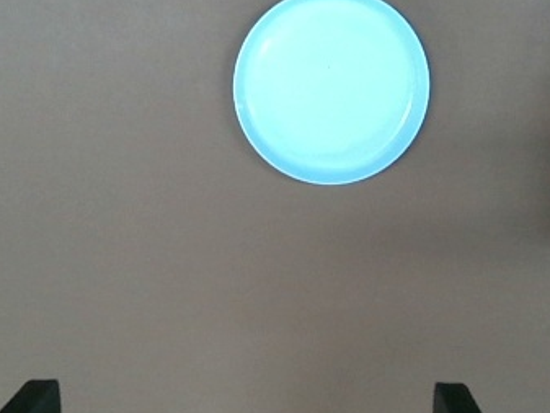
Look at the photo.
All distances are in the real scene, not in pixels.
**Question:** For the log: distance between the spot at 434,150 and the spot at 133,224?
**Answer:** Approximately 31.5 cm.

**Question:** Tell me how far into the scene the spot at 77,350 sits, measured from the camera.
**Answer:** Approximately 68.9 cm.

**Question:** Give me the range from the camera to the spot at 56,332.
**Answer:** Approximately 68.5 cm.

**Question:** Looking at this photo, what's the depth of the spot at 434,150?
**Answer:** Approximately 62.4 cm.

